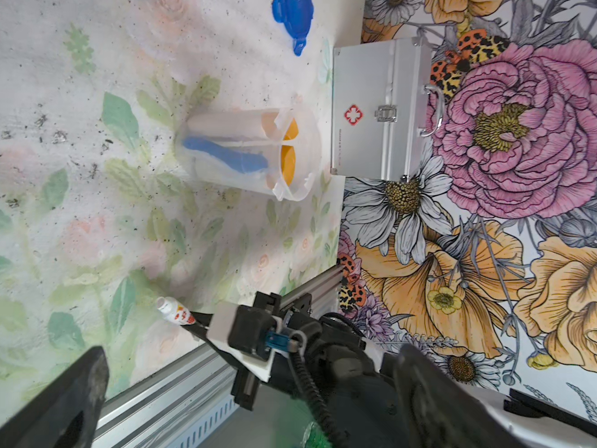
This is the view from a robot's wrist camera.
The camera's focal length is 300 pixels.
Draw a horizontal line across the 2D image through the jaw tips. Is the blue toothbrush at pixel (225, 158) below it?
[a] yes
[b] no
[b]
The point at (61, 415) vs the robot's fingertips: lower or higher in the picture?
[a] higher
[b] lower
[b]
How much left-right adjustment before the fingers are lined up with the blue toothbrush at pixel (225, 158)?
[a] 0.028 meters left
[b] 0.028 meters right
[a]
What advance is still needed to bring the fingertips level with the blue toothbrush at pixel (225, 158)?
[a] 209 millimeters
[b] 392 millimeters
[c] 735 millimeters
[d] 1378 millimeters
[a]
